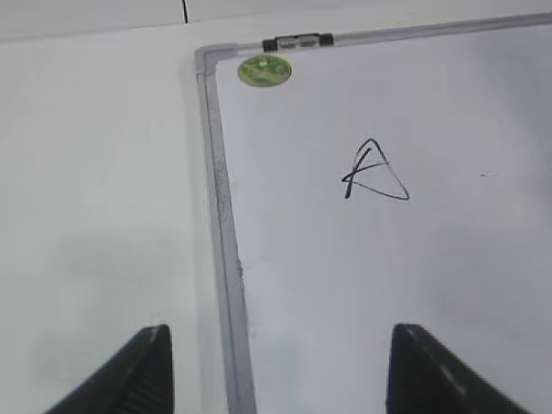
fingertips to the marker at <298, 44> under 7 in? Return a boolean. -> false
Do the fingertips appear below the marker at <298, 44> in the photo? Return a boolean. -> true
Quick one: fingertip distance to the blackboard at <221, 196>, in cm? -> 25.6 cm
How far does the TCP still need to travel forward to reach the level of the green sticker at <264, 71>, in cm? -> 35.5 cm
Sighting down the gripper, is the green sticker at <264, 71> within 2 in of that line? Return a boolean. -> true
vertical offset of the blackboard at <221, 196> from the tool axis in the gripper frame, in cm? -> 4.4 cm down
